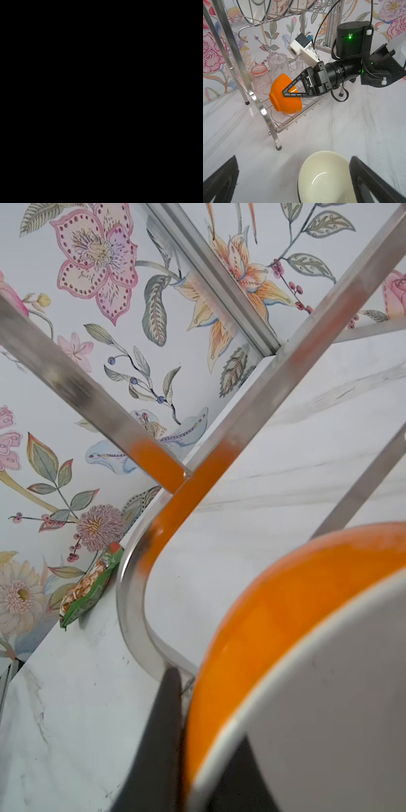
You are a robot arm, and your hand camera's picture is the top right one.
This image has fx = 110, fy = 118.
nearer of the point at x=272, y=50 and the dish rack located at x=232, y=52 - The dish rack located at x=232, y=52
nearer of the pink tumbler located at x=258, y=79 and the point at x=393, y=43 - The point at x=393, y=43
nearer of the point at x=324, y=115 and the orange bowl located at x=282, y=105 - The orange bowl located at x=282, y=105
nearer of the point at x=356, y=161 and the point at x=207, y=30 - The point at x=356, y=161
nearer of the point at x=356, y=59 and the point at x=230, y=99 - The point at x=356, y=59
real distance the dish rack located at x=232, y=52 to the pink tumbler located at x=258, y=79 - 181 mm
est. distance the point at x=356, y=59 to the orange bowl located at x=282, y=105 - 207 mm
